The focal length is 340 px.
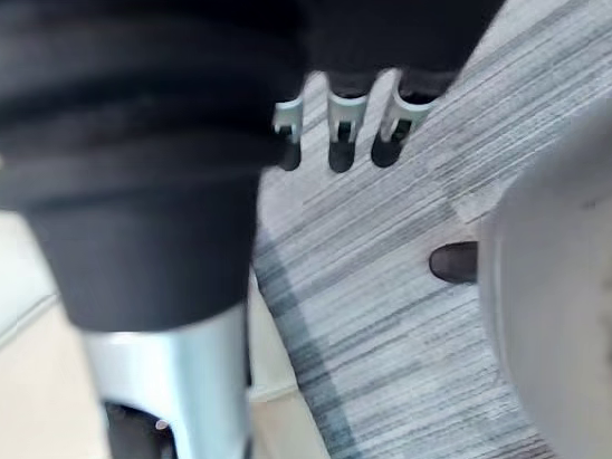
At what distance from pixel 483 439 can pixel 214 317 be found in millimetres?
590

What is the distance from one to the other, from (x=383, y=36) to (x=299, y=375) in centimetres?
61.7

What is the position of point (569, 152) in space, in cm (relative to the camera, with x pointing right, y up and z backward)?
(10.0, 2.9, -13.2)

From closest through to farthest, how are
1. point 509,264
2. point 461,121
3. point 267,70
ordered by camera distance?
1. point 267,70
2. point 509,264
3. point 461,121

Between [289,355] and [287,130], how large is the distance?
0.56 m

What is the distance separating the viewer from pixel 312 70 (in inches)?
2.74

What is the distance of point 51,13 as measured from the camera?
1.44 inches

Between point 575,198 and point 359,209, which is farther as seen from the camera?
point 359,209

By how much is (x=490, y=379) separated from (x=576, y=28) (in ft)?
1.82

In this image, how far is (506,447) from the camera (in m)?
0.48

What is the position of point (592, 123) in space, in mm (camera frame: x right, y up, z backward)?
(110, 41, -134)

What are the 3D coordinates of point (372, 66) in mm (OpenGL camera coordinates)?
(14, 35, -74)

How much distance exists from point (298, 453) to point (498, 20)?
0.77 meters

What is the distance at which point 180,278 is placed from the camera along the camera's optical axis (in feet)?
0.16

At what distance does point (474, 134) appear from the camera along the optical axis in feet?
1.86

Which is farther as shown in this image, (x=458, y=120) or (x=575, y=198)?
(x=458, y=120)

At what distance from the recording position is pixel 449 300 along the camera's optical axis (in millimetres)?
534

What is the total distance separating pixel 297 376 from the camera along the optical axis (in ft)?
1.98

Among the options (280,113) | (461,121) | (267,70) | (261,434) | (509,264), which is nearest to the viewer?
(267,70)

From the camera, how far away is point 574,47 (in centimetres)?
53.4

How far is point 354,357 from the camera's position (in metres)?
0.57

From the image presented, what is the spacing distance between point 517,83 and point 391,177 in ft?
0.79
